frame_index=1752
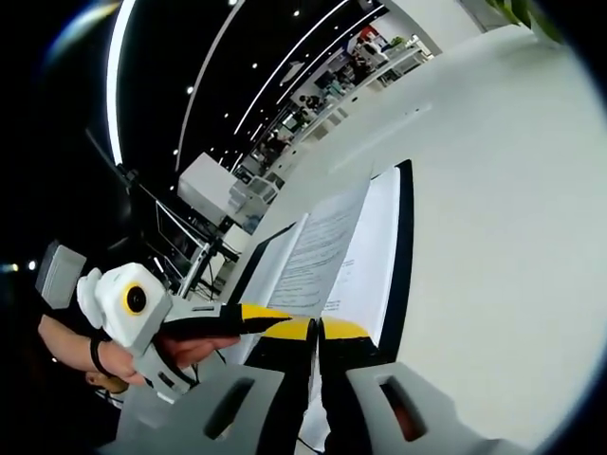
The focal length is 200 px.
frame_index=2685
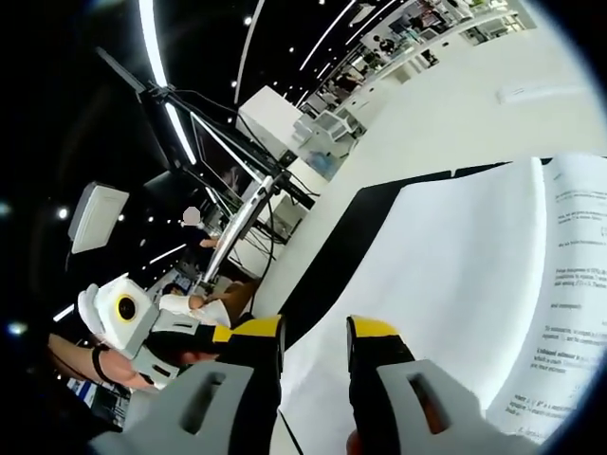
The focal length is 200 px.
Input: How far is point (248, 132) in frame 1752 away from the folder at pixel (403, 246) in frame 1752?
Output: They're about 6.093 m apart.
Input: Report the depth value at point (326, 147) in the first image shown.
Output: The camera is 0.732 m from point (326, 147) in the first image shown.
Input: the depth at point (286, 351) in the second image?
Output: 0.209 m.
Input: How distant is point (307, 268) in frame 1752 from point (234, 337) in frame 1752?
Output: Around 0.121 m, point to point.
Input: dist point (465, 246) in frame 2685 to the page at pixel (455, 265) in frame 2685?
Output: About 0.017 m, straight-line.
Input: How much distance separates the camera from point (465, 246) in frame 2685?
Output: Roughly 0.116 m.
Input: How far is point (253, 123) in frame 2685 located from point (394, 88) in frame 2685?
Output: 3.053 m or so.
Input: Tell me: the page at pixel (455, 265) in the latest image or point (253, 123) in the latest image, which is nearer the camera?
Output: Should be the page at pixel (455, 265) in the latest image.
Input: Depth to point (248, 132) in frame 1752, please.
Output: Close to 5.137 m.
